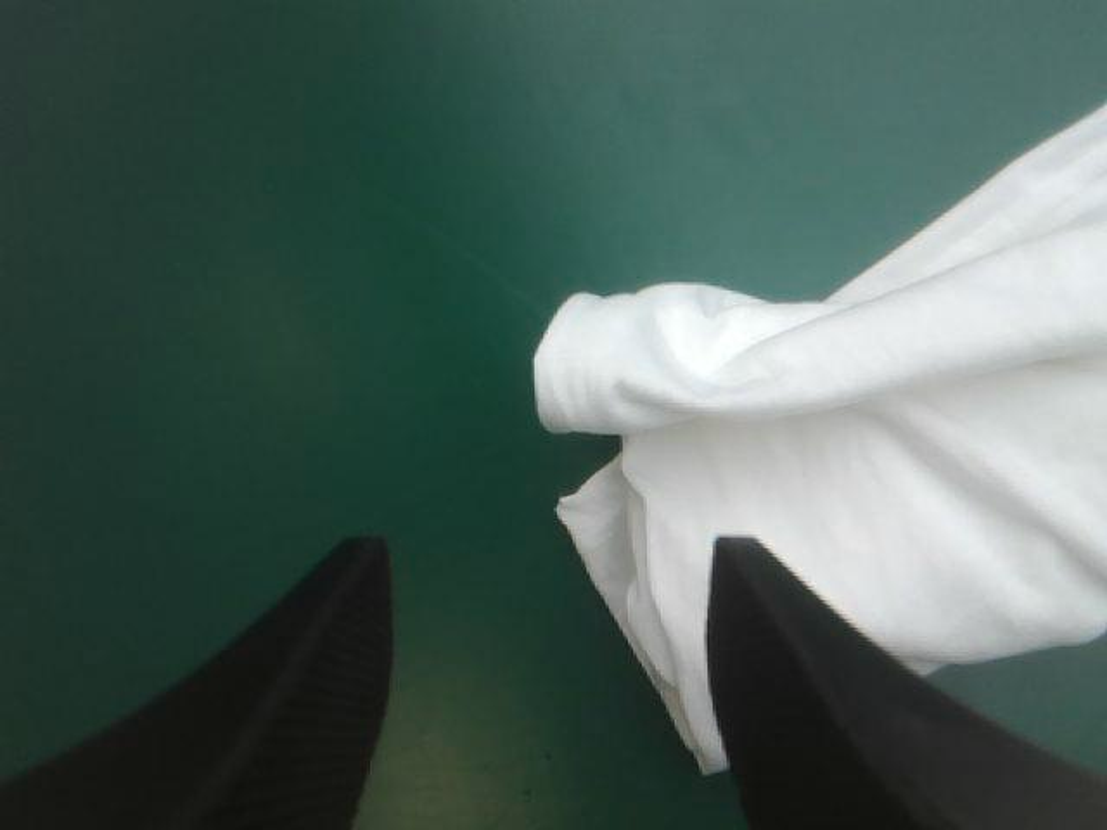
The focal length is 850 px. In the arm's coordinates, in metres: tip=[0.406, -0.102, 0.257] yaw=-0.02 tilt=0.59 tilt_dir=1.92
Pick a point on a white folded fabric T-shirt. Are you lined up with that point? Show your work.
White folded fabric T-shirt: pixel (865, 448)
Spot straight below the gripper: (665, 561)
Gap right in the image ≈ 0.060 m
Gap up in the image ≈ 0.032 m
Image right, in the arm's axes = (cos(yaw), sin(yaw)) = (cos(-0.02), sin(-0.02)) = (1.000, -0.020)
Image up, in the arm's axes = (-sin(yaw), cos(yaw)) = (0.020, 1.000)
Move = gap right × image right + gap up × image up = 0.060 × (1.000, -0.020) + 0.032 × (0.020, 1.000) = (0.061, 0.031) m
New position = tip + move = (0.406, -0.102) + (0.061, 0.031) = (0.467, -0.071) m
Length of the move = √(0.061² + 0.031²) = 0.068 m
Lined up (within 0.02 m)? 0.068 ≥ 0.02, so no
